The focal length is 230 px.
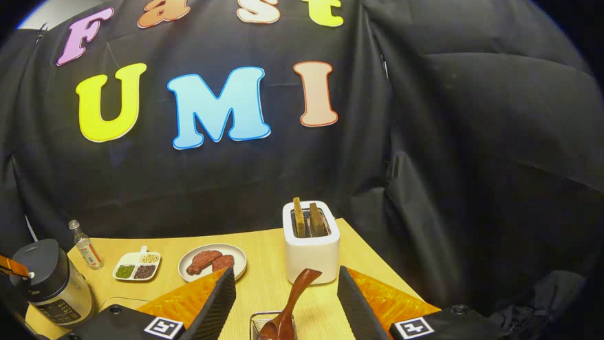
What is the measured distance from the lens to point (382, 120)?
3.262 ft

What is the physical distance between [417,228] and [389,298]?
0.887 m

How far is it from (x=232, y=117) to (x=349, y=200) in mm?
663

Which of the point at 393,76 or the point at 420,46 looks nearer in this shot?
the point at 420,46

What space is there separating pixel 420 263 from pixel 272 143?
2.799 feet

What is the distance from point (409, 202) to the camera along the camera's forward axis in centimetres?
89.4

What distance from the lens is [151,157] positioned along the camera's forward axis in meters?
0.704

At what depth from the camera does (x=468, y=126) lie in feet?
2.095

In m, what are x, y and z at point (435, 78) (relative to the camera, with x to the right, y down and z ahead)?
(0.559, -0.432, 0.721)

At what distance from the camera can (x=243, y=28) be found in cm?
75.0

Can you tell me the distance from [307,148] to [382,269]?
0.609 m

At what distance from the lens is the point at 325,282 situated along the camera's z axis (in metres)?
0.485

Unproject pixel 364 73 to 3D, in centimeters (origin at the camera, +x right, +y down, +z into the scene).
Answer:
(31.4, -53.8, 96.3)

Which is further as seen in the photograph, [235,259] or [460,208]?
[460,208]

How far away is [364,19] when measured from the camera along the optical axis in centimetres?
94.2

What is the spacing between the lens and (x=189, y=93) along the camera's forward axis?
716mm

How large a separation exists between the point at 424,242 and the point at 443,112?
2.006 feet

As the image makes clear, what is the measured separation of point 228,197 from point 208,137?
10.79 inches

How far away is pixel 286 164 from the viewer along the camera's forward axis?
2.960ft

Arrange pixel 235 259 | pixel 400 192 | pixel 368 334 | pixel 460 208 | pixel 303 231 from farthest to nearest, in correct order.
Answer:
1. pixel 400 192
2. pixel 460 208
3. pixel 235 259
4. pixel 303 231
5. pixel 368 334

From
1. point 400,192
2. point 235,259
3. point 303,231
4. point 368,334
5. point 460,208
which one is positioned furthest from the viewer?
point 400,192

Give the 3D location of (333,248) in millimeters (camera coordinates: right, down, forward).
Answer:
(71, 194, 458)

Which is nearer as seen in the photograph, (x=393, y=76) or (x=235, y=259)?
(x=235, y=259)
